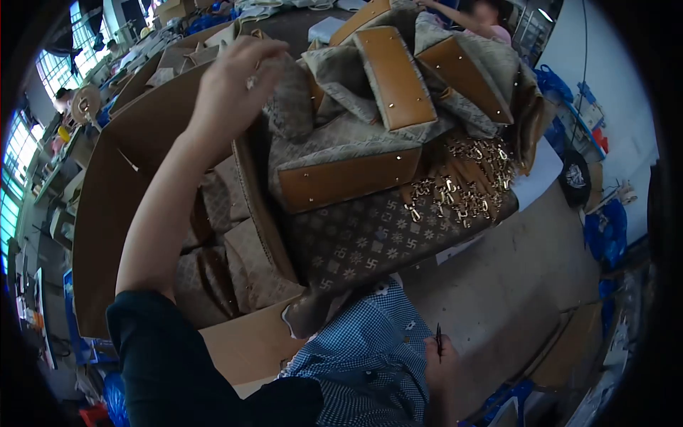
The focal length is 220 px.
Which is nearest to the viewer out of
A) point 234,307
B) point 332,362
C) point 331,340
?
point 332,362

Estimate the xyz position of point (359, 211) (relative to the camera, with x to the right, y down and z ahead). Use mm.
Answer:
(54, -3, 453)

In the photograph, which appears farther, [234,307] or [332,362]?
[234,307]

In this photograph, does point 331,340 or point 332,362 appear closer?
point 332,362

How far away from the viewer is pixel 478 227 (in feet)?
1.512

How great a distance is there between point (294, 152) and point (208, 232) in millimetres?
610

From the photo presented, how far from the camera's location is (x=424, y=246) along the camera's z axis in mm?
427

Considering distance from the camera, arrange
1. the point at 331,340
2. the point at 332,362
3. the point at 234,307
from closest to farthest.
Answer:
the point at 332,362, the point at 331,340, the point at 234,307

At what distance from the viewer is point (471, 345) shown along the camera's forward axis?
923 mm

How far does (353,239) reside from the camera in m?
0.432

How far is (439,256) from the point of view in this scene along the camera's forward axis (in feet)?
3.314

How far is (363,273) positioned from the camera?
1.306ft

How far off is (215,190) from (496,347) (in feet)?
6.158

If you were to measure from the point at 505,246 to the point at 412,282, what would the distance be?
0.770 m

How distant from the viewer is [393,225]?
445mm

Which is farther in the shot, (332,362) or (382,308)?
(382,308)

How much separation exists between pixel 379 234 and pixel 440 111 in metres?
0.337

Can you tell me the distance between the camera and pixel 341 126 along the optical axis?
0.498 meters

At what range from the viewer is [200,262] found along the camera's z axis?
0.707m

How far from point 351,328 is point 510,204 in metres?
0.583

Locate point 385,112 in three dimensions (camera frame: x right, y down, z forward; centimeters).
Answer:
(10.6, -20.4, 39.8)

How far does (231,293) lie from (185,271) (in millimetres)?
198

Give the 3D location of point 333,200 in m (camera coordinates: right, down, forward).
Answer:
(0.000, -0.026, 0.447)
